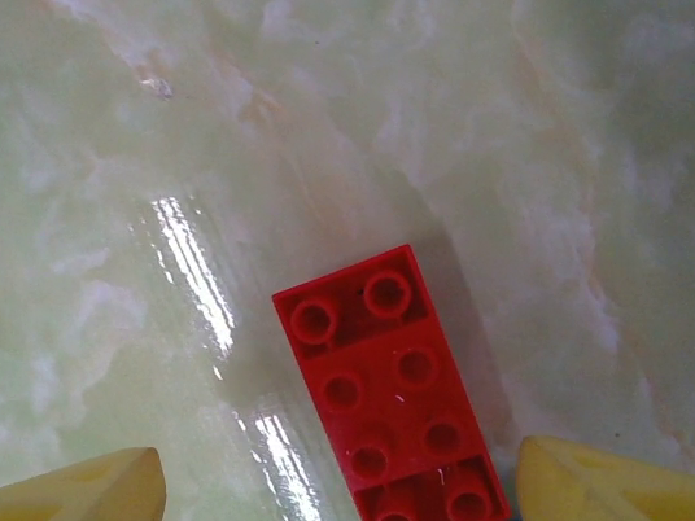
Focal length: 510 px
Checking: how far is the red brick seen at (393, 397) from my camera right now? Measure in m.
0.108 m
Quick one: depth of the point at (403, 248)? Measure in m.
0.106 m
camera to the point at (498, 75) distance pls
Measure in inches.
4.6 in
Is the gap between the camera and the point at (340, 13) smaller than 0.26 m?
yes
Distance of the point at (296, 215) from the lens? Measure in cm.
12.4 cm
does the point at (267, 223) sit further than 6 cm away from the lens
yes
